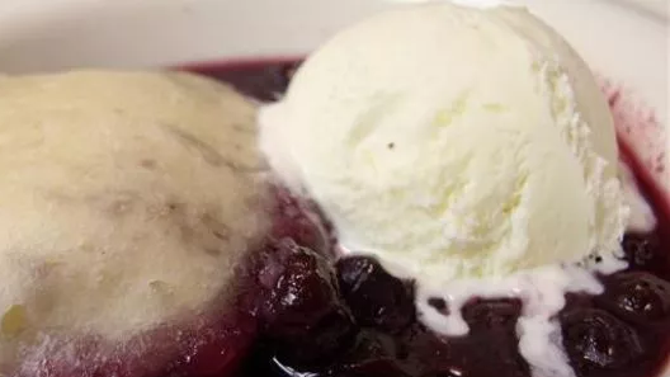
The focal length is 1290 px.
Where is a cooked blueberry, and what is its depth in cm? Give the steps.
Pixel: (599, 345)
Edge pixels: (561, 315), (627, 368)
Size in the image = √((627 − 561)² + (368 − 315)²) = 85 px
Physical size ≈ 1.2 cm
Depth = focal length × physical size ÷ size in the image = 1290 × 1.2 ÷ 85 = 18.2 cm
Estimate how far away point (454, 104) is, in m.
0.193
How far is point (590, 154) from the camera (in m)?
0.197
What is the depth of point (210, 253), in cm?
18.1
